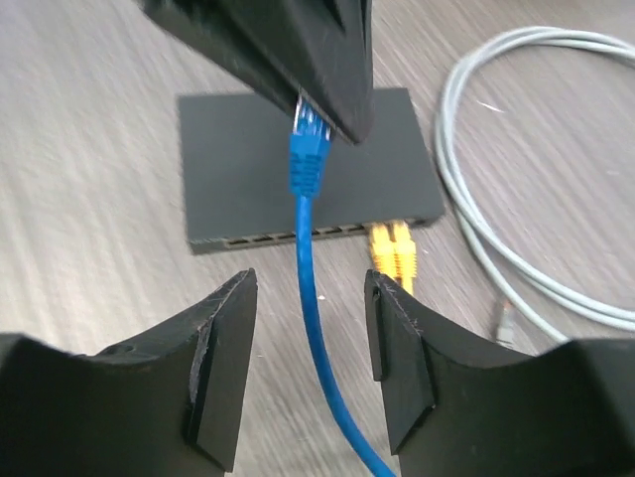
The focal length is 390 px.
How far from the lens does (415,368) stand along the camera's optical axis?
8.2 cm

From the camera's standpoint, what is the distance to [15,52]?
26.9 cm

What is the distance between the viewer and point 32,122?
0.252 meters

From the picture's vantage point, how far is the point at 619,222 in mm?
292

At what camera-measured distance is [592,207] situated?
293 millimetres

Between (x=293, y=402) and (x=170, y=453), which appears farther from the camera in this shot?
(x=293, y=402)

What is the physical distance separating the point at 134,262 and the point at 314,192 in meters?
0.139

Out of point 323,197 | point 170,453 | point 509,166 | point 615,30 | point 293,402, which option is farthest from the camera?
point 615,30

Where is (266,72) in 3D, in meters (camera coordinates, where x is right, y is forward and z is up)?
(-0.018, 0.134, 0.057)

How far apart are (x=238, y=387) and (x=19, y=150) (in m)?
0.230

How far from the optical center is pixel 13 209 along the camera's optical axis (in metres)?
0.230

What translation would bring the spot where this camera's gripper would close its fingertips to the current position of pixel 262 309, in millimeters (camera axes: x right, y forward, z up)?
(-31, 81, -24)

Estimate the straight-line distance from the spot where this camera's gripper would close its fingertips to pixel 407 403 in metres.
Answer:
0.068

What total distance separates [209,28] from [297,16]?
0.110 feet

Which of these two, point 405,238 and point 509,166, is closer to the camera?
point 405,238

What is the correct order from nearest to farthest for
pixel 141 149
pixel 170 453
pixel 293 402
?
pixel 170 453
pixel 293 402
pixel 141 149

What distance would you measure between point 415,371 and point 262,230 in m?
0.152

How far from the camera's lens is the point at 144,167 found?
0.252 meters

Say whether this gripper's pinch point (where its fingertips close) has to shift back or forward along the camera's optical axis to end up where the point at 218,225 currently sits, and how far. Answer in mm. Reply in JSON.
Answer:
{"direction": "forward", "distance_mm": 69}

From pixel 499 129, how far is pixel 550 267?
115mm

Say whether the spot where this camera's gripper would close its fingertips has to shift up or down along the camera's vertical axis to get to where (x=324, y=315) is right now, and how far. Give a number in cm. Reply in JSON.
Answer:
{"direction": "down", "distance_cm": 2.9}

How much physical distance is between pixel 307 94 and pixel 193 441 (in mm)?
104

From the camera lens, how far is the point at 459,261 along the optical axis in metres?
0.260

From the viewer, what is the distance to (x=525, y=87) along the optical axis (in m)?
0.328

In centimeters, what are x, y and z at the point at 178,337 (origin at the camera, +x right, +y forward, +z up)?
(-3.1, 8.5, -2.2)

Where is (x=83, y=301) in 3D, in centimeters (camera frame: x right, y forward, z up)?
(-13.3, 21.7, -3.6)
